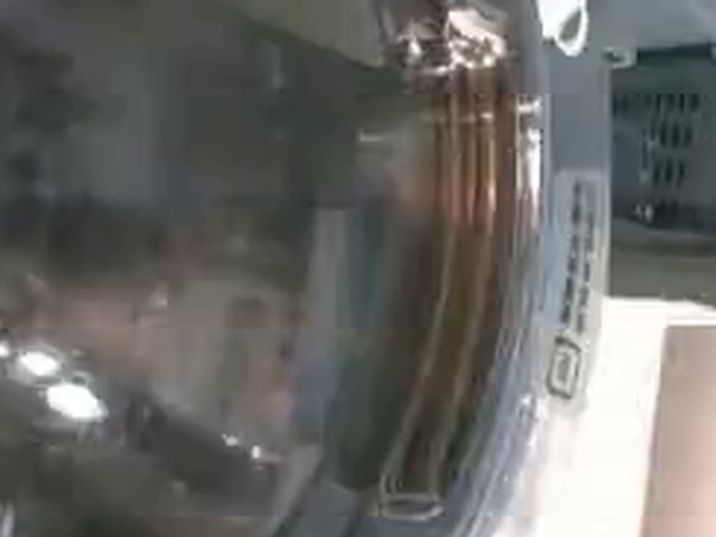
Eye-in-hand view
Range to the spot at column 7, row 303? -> 38.6 centimeters.
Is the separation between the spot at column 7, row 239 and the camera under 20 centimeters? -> No.
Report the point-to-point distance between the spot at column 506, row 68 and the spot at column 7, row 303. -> 22.3 centimeters.
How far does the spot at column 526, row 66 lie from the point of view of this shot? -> 38.8 centimeters.
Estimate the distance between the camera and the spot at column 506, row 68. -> 39.6 centimeters.
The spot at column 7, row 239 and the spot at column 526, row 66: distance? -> 22.1 centimeters.
